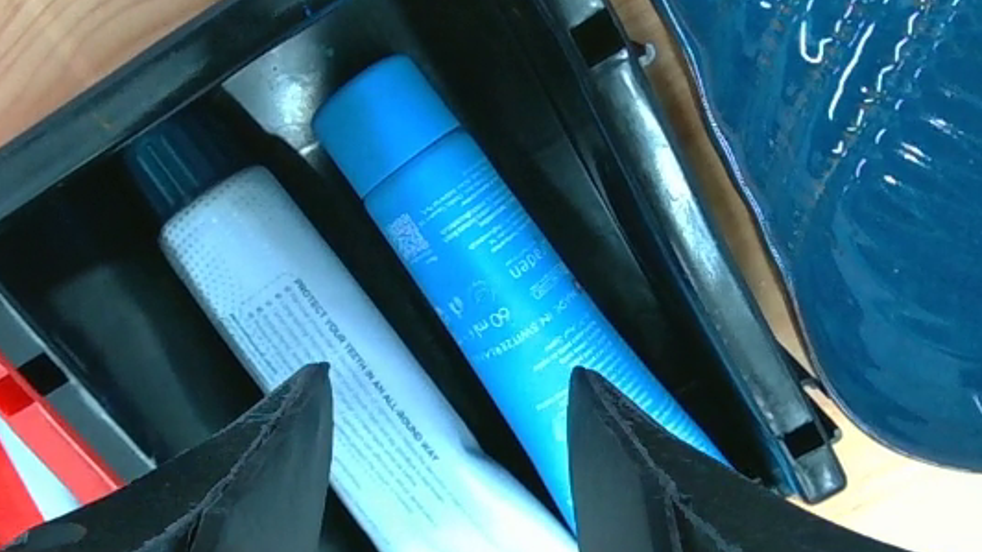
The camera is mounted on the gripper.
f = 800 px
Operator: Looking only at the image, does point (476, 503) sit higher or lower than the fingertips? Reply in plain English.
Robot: Point (476, 503) is lower in the image.
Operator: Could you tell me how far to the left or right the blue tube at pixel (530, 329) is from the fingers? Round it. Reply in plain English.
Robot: 2 centimeters right or so.
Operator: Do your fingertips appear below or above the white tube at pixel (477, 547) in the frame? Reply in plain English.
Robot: In the frame, the fingertips are above the white tube at pixel (477, 547).
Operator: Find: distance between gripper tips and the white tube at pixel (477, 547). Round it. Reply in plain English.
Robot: Approximately 7 centimeters.
